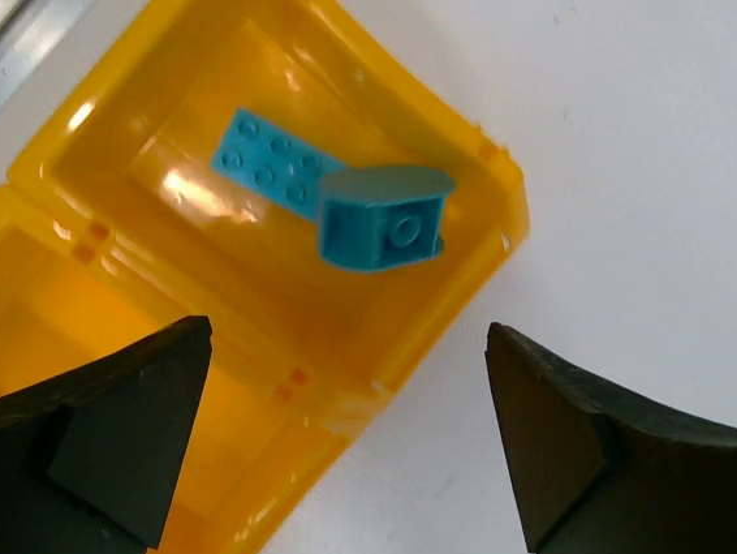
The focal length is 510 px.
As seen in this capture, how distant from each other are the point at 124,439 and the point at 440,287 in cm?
16.8

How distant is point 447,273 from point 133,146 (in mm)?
156

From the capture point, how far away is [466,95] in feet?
0.882

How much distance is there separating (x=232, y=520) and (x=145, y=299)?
0.130 metres

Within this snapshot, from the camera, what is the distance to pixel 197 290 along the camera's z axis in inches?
7.34

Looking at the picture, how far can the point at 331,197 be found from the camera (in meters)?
0.208

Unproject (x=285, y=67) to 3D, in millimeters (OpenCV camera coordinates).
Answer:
(-40, -103, 249)

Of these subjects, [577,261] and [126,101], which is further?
[577,261]

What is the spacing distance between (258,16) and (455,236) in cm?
13.9

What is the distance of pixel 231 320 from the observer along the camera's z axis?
0.190 metres

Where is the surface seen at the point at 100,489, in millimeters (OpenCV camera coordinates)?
(-48, 38, 91)

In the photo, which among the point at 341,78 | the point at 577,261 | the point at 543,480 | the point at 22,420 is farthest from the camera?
the point at 577,261

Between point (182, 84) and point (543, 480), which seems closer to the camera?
point (543, 480)

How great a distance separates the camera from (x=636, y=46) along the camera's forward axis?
279 millimetres

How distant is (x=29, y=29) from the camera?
23.7cm

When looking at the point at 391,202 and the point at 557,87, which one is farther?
the point at 557,87

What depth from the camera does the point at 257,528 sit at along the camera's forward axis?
9.59 inches

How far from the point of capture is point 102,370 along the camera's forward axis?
10.1 centimetres

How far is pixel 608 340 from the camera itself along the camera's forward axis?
1.005 ft

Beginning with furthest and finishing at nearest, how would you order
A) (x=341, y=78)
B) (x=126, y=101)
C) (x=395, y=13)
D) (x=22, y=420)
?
(x=395, y=13) > (x=341, y=78) > (x=126, y=101) > (x=22, y=420)

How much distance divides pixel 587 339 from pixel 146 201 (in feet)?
0.839

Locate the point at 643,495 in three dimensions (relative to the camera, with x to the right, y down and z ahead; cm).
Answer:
(3.6, 2.8, 6.6)

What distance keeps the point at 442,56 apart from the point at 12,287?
231 millimetres
